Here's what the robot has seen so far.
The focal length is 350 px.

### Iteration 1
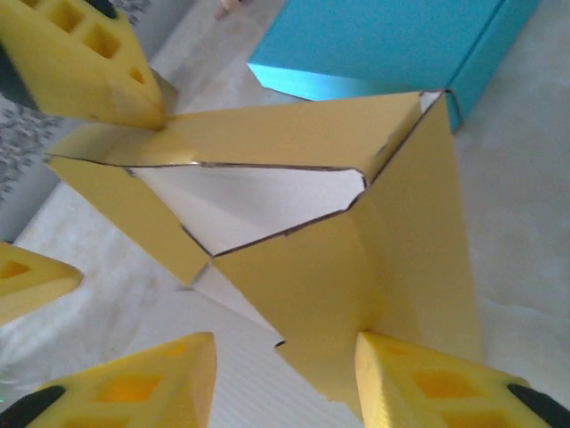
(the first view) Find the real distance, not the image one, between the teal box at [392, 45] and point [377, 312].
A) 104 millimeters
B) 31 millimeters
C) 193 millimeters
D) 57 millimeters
C

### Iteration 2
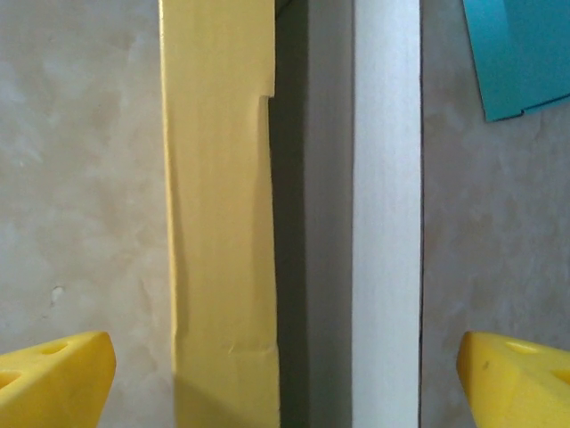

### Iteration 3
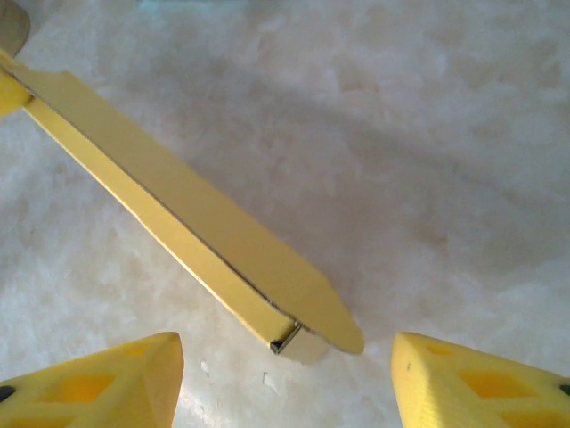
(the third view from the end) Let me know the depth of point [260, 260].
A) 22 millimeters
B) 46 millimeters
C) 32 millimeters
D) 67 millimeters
D
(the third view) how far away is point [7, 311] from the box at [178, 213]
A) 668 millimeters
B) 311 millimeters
B
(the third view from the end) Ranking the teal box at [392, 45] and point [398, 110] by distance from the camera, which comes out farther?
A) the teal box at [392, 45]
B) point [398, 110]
A
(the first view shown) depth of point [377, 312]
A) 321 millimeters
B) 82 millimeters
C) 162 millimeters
B
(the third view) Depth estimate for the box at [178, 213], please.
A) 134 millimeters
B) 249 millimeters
A
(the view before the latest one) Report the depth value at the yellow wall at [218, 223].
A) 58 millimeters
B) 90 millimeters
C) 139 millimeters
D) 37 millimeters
B
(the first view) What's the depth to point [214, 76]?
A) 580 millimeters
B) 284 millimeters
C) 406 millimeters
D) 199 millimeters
C
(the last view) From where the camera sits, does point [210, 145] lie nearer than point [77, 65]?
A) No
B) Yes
B
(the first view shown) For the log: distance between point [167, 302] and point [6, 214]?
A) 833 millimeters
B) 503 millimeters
B
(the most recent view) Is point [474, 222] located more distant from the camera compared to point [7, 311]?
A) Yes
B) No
B
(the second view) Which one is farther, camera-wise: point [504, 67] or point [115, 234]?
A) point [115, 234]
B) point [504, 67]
B
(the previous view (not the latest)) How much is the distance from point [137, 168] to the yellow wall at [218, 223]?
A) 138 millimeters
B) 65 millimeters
A
